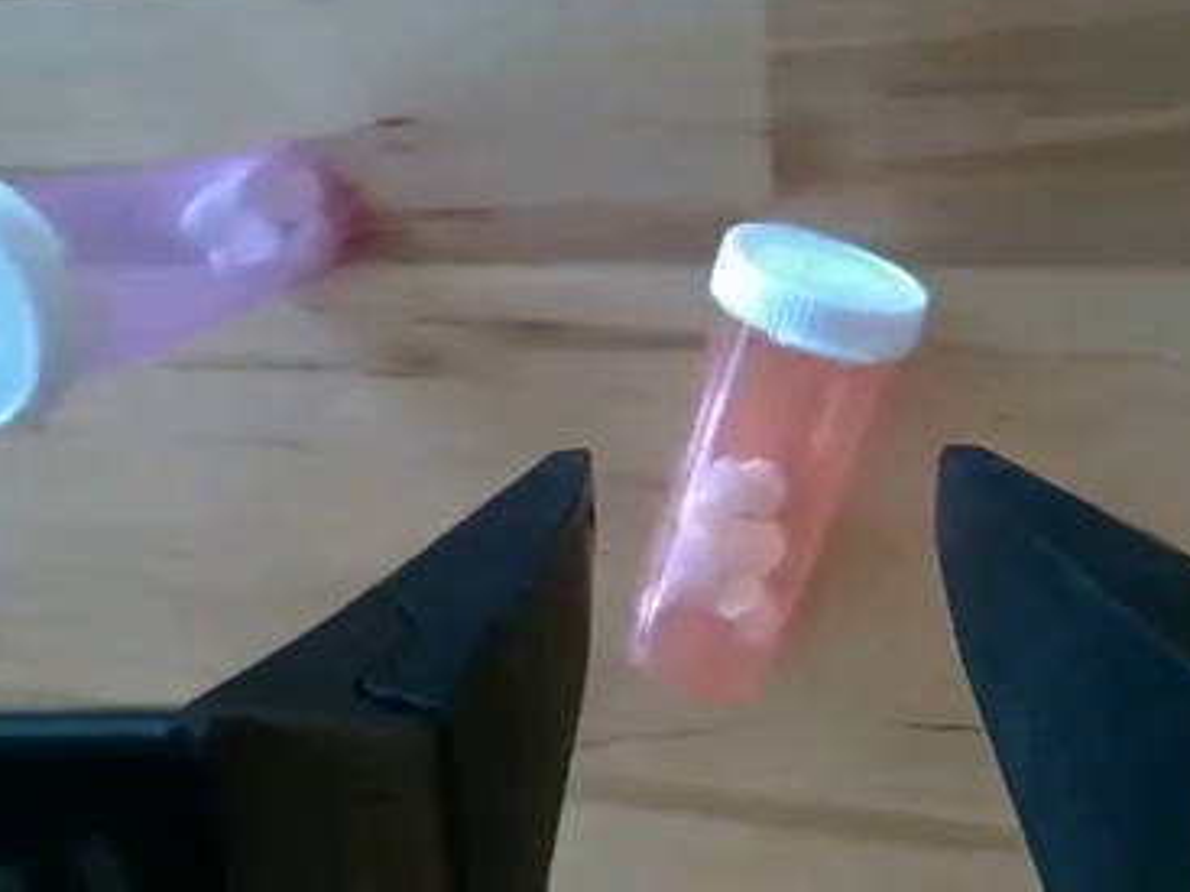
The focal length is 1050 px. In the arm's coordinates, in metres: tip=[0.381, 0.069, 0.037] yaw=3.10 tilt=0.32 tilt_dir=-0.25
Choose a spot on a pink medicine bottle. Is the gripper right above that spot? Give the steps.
Pink medicine bottle: at (825, 306)
Spot straight below the gripper: (844, 374)
Offset right in the picture ≈ -0.002 m
Offset up in the picture ≈ 0.011 m
Picture right, in the arm's axes = (cos(yaw), sin(yaw)) = (cos(3.10), sin(3.10)) = (-0.999, 0.042)
Picture up, in the arm's axes = (-sin(yaw), cos(yaw)) = (-0.042, -0.999)
Move = offset right × picture right + offset up × picture up = -0.002 × (-0.999, 0.042) + 0.011 × (-0.042, -0.999) = (0.002, -0.011) m
New position = tip + move = (0.381, 0.069) + (0.002, -0.011) = (0.383, 0.058) m
Distance to move = √(0.002² + (-0.011)²) = 0.011 m
Lined up (within 0.02 m)? 0.011 < 0.02, so yes
